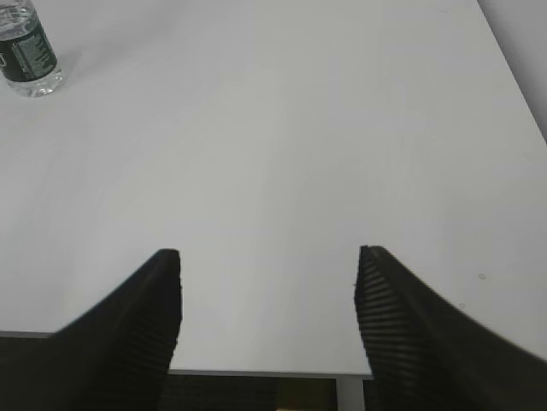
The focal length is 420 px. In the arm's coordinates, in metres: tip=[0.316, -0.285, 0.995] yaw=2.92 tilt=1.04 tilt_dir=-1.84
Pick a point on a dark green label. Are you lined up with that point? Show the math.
Dark green label: pixel (27, 57)
Going straight down, the gripper lands at: (243, 398)
Error right in the picture ≈ -0.213 m
Error up in the picture ≈ 0.287 m
Picture right, in the arm's axes = (cos(yaw), sin(yaw)) = (cos(2.92), sin(2.92)) = (-0.976, 0.220)
Picture up, in the arm's axes = (-sin(yaw), cos(yaw)) = (-0.220, -0.976)
Move = error right × picture right + error up × picture up = -0.213 × (-0.976, 0.220) + 0.287 × (-0.220, -0.976) = (0.145, -0.327) m
Target = tip + move = (0.316, -0.285) + (0.145, -0.327) = (0.461, -0.612) m
Distance to move = √(0.145² + (-0.327)²) = 0.358 m
Lined up (within 0.02 m)? 0.358 ≥ 0.02, so no
